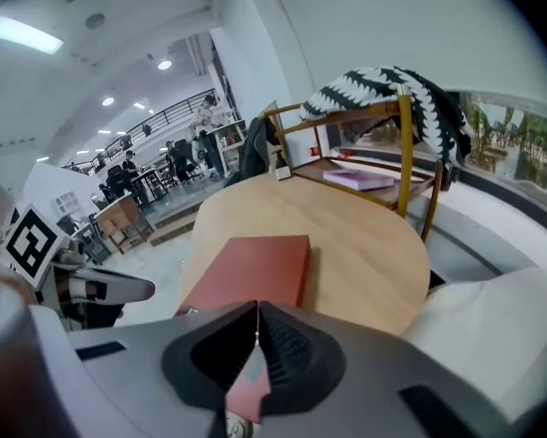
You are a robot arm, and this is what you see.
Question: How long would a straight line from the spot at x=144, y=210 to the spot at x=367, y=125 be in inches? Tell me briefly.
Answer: Around 157.6 inches.

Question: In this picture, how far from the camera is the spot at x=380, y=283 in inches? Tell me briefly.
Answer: Maybe 6.9 inches.

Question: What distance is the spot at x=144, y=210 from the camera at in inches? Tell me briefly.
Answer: Around 107.0 inches.

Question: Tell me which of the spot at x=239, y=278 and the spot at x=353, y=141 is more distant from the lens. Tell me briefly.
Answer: Probably the spot at x=353, y=141.

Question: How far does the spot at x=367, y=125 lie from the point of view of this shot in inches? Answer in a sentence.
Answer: It's roughly 21.7 inches from the lens.

